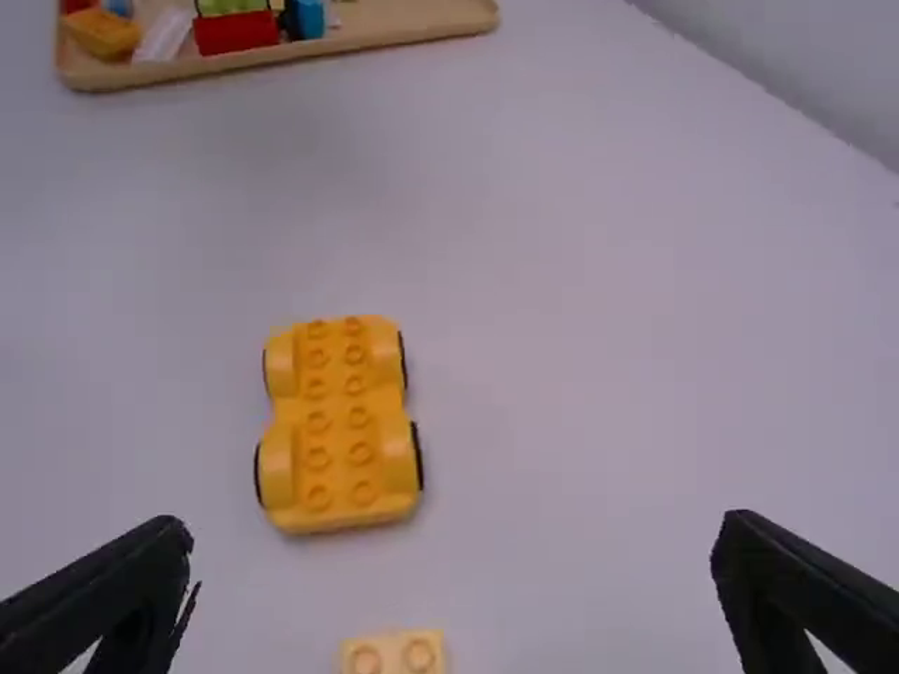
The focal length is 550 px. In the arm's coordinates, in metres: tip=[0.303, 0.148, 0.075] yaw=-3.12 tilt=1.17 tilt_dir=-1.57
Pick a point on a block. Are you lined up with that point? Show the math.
Block: at (395, 653)
Spot straight below the gripper: (443, 666)
Offset right in the picture ≈ -0.015 m
Offset up in the picture ≈ 0.003 m
Picture right, in the arm's axes = (cos(yaw), sin(yaw)) = (cos(-3.12), sin(-3.12)) = (-1.000, -0.022)
Picture up, in the arm's axes = (-sin(yaw), cos(yaw)) = (0.022, -1.000)
Move = offset right × picture right + offset up × picture up = -0.015 × (-1.000, -0.022) + 0.003 × (0.022, -1.000) = (0.015, -0.003) m
New position = tip + move = (0.303, 0.148) + (0.015, -0.003) = (0.318, 0.145) m
Distance to move = √(0.015² + (-0.003)²) = 0.015 m
Lined up (within 0.02 m)? 0.015 < 0.02, so yes
